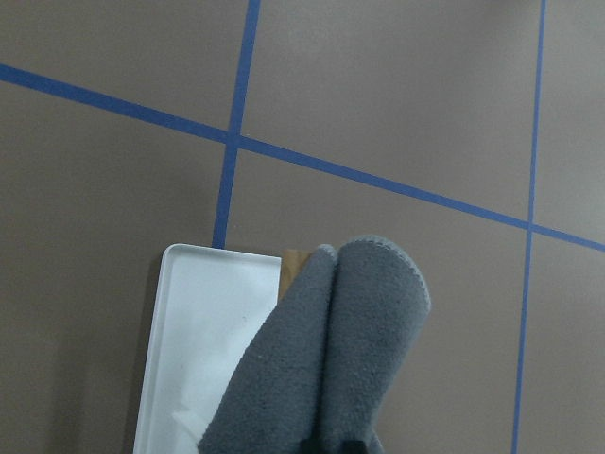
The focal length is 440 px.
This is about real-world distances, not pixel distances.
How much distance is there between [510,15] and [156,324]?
1.770 feet

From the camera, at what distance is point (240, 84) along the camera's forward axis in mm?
348

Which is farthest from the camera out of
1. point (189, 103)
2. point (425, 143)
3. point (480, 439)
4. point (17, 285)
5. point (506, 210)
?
point (506, 210)

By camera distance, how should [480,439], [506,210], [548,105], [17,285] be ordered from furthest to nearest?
[548,105], [506,210], [480,439], [17,285]

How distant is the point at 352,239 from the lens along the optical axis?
1.320ft

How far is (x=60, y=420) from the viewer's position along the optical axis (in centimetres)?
27.7

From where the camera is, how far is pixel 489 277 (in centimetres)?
50.4

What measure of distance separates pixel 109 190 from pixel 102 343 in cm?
10.2

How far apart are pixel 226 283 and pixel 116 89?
6.19 inches

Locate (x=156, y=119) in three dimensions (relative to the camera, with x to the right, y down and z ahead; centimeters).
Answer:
(-10.4, -7.8, 31.3)

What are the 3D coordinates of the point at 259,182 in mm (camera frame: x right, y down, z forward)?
(-35, -38, 354)

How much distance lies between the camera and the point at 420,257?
44.6 cm

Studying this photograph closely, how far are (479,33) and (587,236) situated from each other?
331mm

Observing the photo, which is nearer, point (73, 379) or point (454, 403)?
point (73, 379)

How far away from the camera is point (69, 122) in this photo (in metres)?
0.285

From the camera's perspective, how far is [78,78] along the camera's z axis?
28.8 centimetres

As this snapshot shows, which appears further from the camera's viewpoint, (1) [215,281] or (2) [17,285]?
(1) [215,281]

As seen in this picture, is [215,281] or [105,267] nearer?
[105,267]

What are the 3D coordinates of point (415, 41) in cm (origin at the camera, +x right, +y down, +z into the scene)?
(11.5, -19.4, 45.1)

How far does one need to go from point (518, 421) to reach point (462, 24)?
0.468 meters

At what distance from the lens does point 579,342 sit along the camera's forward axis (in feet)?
1.975

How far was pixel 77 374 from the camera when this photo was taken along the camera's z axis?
0.927ft

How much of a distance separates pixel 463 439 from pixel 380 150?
322mm
